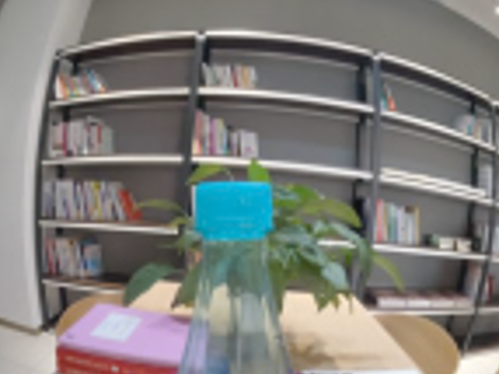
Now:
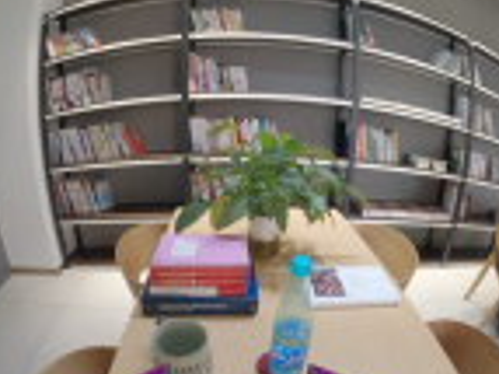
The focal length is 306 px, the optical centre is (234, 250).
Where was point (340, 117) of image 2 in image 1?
[357, 193]
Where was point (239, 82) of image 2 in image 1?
[248, 148]
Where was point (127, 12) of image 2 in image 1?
[139, 62]
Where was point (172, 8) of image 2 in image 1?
[184, 63]
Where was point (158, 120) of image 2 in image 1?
[158, 185]
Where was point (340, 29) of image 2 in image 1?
[359, 93]
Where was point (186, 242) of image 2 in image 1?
[125, 320]
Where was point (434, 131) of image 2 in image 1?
[456, 205]
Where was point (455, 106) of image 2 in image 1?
[478, 177]
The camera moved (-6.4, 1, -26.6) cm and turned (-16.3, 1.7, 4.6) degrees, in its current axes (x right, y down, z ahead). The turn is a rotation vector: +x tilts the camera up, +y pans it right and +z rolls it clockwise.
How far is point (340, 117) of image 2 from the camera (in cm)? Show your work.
In image 1: (357, 193)
Lens distortion: too large to triangulate
Estimated depth ≈ 200.3 cm
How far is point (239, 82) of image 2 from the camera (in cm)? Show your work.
In image 1: (248, 148)
Lens distortion: too large to triangulate
Estimated depth ≈ 182.0 cm
